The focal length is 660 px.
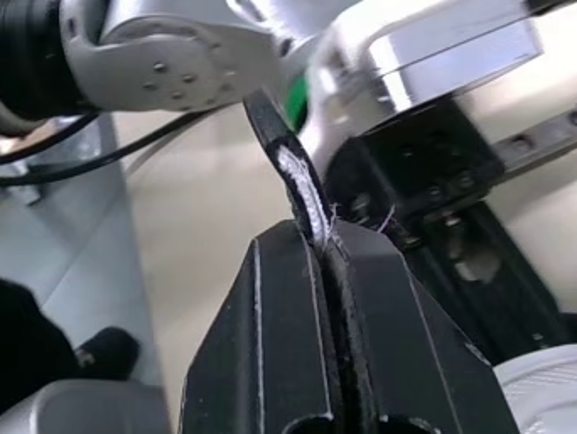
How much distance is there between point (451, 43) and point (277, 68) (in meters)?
0.098

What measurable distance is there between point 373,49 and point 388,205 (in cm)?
5.4

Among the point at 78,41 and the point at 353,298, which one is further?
the point at 78,41

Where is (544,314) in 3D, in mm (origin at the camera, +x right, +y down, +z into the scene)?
(68, 26, 178)

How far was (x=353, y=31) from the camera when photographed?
15.3 cm

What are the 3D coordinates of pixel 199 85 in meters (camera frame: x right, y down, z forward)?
(-0.034, -0.051, 0.253)

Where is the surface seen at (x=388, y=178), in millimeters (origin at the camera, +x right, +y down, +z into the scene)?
(29, -11, 190)

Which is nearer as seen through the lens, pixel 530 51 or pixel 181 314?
pixel 530 51

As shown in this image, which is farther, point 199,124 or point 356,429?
point 199,124

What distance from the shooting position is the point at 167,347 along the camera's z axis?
0.873 ft

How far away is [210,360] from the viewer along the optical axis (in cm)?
6.7

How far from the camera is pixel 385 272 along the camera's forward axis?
78 millimetres

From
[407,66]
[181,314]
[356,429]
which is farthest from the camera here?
[181,314]

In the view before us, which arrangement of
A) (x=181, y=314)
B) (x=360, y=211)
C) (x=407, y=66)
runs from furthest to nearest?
(x=181, y=314)
(x=360, y=211)
(x=407, y=66)

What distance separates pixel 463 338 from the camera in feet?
0.230

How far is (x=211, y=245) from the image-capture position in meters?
0.291

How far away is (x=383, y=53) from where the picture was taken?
5.78 inches

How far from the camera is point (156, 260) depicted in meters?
0.298

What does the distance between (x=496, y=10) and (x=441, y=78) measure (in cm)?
2.0

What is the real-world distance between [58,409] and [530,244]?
0.295 metres

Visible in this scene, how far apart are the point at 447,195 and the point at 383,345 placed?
0.128 metres

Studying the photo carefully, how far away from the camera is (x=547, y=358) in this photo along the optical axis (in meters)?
0.135

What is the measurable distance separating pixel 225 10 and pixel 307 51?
0.128 ft
